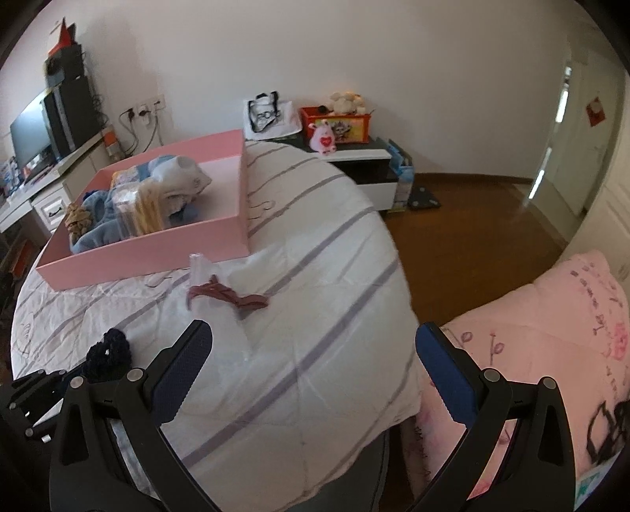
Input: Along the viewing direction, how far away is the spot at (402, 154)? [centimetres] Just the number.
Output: 128.3
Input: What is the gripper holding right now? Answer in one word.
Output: Nothing
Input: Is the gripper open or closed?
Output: The gripper is open, with its two fingers spread wide apart.
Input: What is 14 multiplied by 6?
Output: 14 multiplied by 6 is 84.
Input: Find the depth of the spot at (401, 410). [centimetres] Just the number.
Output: 14.1
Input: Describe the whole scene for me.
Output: This is a room in a home, with a white quilted cover with grey stripes spread over a surface in the middle and a pink box of cloth items on top of it. A desk with a monitor and speakers is on the left, and toys sit on a low cabinet by the far wall. Pink patterned fabric is on the right, with a wooden floor and a white door beyond it.
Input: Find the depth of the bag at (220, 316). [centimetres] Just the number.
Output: 15.9
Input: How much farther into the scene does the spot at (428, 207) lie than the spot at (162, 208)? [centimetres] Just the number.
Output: 131.8
